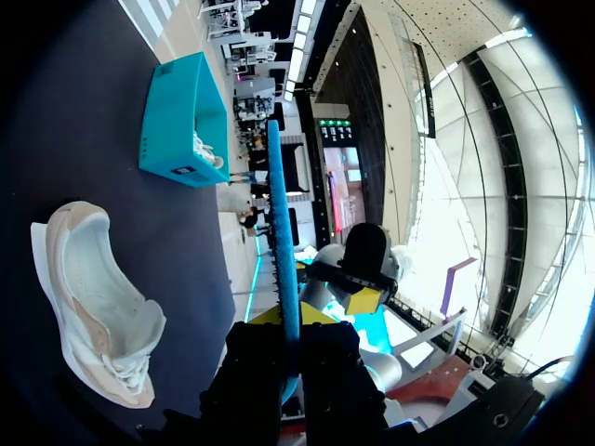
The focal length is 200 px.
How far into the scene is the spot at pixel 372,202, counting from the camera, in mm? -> The spot at pixel 372,202 sits about 6206 mm away.
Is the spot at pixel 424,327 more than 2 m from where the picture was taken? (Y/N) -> Y
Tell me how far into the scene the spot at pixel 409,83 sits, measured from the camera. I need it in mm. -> Close to 4012 mm.
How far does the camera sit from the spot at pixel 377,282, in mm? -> Roughly 244 mm.
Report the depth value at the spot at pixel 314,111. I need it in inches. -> Close to 266.3 in.
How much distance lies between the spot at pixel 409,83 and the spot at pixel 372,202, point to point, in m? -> It comes to 4.275 m.
